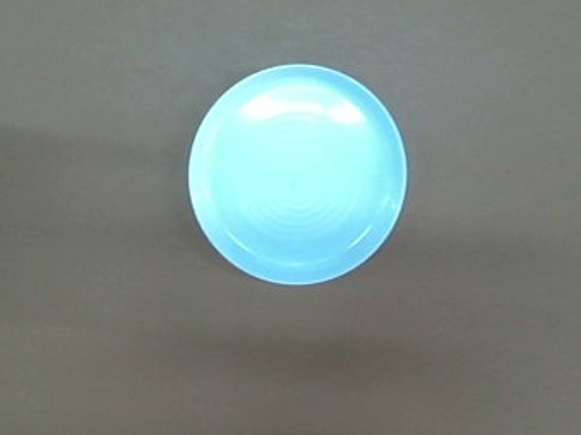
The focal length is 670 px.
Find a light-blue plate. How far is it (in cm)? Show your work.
Pixel: (297, 156)
Opposite edges: (297, 65), (297, 283)
Apparent size = 283 − 65 = 218 px
Physical size ≈ 18.4 cm
Distance = focal length × physical size / apparent size = 670 × 18.4 / 218 = 56.6 cm
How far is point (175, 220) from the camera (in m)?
0.600
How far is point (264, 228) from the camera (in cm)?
59.1
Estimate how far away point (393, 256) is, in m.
0.595
